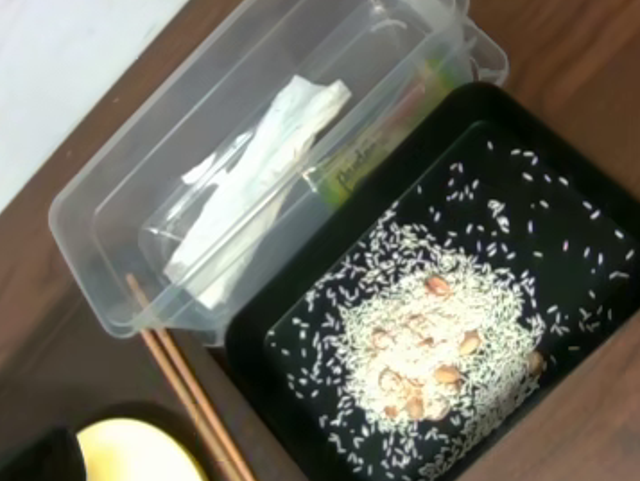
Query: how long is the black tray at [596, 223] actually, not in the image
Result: 287 millimetres
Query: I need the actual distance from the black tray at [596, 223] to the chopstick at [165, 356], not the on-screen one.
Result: 350 millimetres
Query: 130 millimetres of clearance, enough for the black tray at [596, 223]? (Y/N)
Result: N
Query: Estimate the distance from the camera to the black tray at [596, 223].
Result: 386 millimetres
